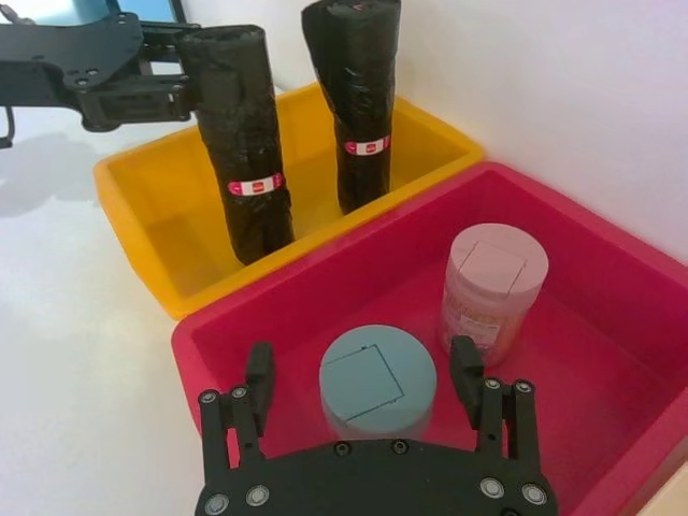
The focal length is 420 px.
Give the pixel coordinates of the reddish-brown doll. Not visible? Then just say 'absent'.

absent

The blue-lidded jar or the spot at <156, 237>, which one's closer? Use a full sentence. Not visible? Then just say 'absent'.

Checking the spot at <156, 237> against the blue-lidded jar, the one with less depth is the blue-lidded jar.

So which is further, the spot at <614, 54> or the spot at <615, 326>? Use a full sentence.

In this photo, of the spot at <614, 54> and the spot at <615, 326>, the more distant one is the spot at <615, 326>.

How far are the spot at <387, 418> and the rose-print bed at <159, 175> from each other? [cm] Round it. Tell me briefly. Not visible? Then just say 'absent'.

absent

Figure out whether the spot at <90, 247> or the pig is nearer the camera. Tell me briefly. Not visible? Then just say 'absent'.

absent

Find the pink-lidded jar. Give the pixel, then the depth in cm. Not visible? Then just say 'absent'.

<492, 286>, 21 cm

